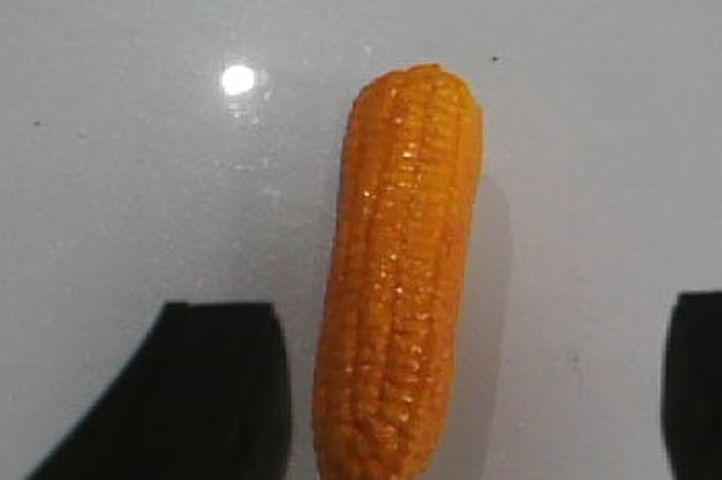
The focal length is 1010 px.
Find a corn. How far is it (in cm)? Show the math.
Position in the image: (411, 157)
Opposite edges: (328, 286), (459, 302)
Size in the image = √((459 - 328)² + (302 - 286)²) = 132 px
Physical size ≈ 3.8 cm
Distance from the camera = focal length · physical size / size in the image = 1010 · 3.8 / 132 = 29.1 cm
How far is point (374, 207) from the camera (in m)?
0.30
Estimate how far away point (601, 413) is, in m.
0.31
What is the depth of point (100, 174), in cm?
34.8
